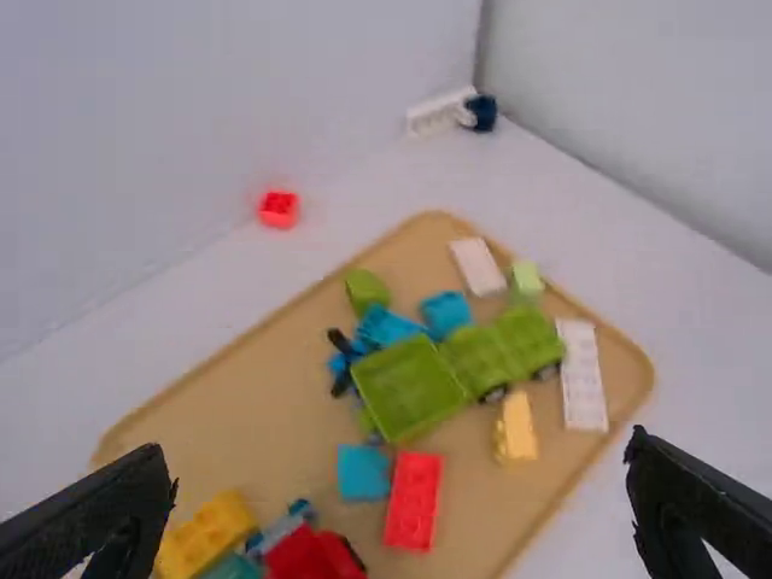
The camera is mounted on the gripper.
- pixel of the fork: Not in the image
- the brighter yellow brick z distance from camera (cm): 30.2
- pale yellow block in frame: True
